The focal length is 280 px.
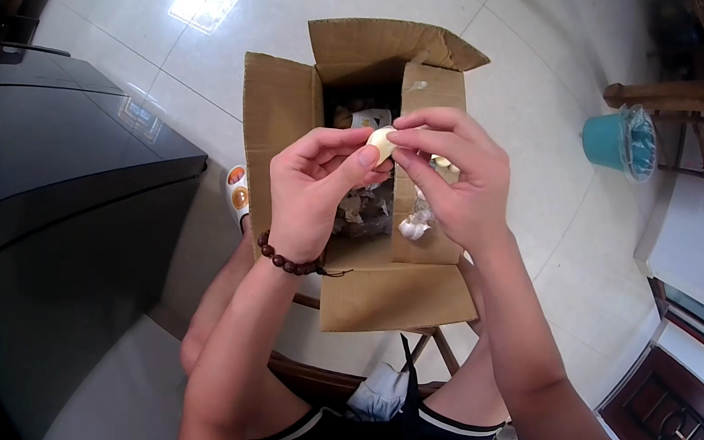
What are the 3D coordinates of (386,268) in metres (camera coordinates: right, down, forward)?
(0.065, 0.094, 0.518)

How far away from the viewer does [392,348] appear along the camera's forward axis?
3.042ft

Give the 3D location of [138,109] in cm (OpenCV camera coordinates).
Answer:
(-78.0, -37.3, 70.5)

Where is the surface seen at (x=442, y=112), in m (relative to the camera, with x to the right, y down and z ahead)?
(0.071, -0.084, 0.197)

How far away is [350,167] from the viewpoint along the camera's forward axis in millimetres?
215

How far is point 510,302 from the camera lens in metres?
0.23

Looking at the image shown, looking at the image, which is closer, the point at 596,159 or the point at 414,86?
the point at 414,86

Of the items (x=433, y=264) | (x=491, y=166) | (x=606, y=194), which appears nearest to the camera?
(x=491, y=166)

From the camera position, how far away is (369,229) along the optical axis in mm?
640

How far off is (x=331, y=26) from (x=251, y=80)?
0.432 feet

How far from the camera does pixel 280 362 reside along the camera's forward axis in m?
0.45

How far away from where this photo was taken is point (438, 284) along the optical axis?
0.48m

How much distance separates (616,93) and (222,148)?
1495 millimetres

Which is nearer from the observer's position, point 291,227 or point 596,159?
point 291,227

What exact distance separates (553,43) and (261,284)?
3.846 ft

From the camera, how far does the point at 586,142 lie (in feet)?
2.45

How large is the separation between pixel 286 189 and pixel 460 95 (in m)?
0.38

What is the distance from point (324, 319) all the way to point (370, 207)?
1.158 feet

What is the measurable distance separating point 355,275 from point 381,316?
0.328 ft

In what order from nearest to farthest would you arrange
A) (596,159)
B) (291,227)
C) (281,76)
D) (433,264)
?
(291,227) < (281,76) < (433,264) < (596,159)

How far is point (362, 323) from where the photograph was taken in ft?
1.34

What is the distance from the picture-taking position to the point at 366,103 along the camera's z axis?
0.58 meters

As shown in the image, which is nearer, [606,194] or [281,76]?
[281,76]
